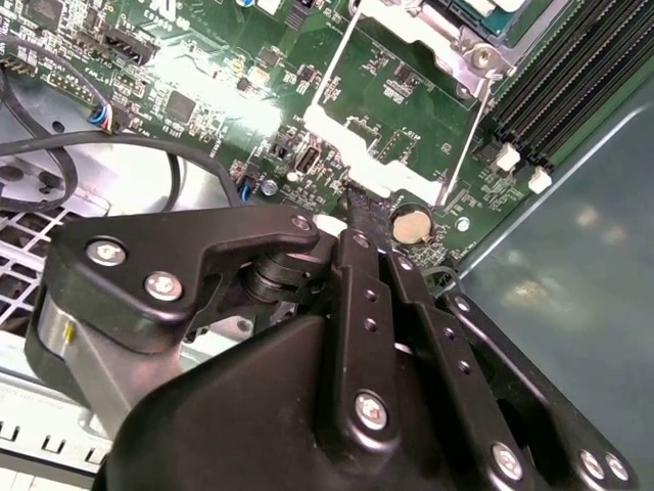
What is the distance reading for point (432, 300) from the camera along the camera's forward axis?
0.376 feet

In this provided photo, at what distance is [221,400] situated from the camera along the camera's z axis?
6.1 cm

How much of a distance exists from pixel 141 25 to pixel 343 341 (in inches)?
6.05

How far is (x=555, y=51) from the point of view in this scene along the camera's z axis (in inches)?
6.41

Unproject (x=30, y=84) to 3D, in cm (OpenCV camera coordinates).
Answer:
(-13.4, -7.2, 18.2)

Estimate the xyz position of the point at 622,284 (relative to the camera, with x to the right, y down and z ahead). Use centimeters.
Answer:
(10.6, 1.5, 14.3)

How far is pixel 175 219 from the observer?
8.9 cm

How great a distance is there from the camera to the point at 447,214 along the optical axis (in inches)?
8.19

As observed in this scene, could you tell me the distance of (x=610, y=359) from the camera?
13.5 centimetres

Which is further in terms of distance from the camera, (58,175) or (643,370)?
(58,175)

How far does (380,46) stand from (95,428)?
20.0cm

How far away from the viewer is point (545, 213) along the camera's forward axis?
0.625 ft

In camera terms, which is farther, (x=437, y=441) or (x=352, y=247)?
(x=352, y=247)

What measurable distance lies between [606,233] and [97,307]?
175 millimetres

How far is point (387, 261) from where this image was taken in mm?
124

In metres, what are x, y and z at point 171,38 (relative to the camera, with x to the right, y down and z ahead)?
(-0.062, -0.082, 0.161)

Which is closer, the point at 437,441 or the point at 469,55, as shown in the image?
the point at 437,441

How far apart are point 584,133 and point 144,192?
217 mm

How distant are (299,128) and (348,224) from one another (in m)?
0.067

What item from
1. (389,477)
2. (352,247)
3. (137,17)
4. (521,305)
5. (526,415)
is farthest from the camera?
(521,305)

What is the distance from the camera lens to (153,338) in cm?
6.8

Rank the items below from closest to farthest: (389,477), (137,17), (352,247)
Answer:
(389,477) < (352,247) < (137,17)

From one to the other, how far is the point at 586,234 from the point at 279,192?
137 millimetres
